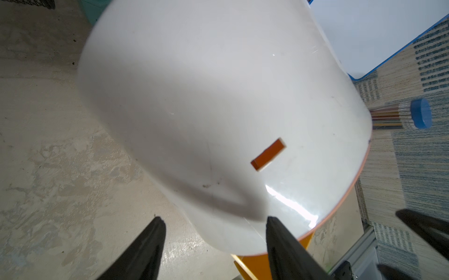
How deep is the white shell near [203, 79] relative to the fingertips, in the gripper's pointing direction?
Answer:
Along where the gripper points, the separation between its tips and the white shell near [203, 79] is 2.3cm.
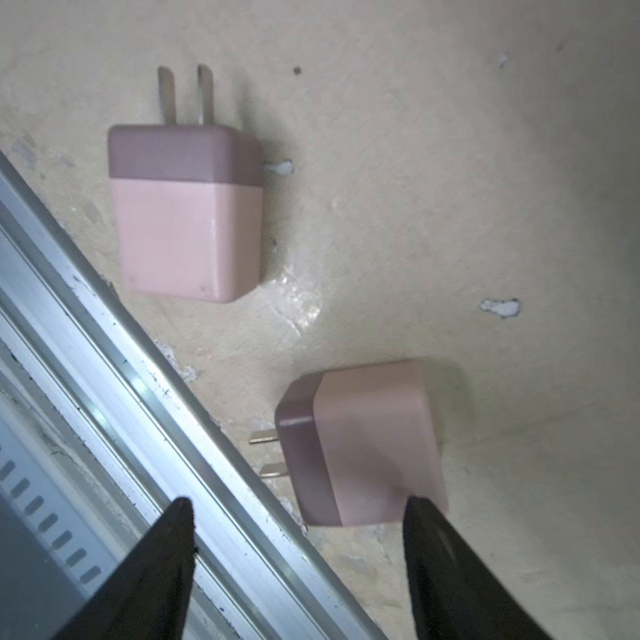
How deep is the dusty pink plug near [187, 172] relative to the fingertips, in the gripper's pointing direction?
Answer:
Along where the gripper points, the separation between its tips and the dusty pink plug near [187, 172] is 4.1cm.
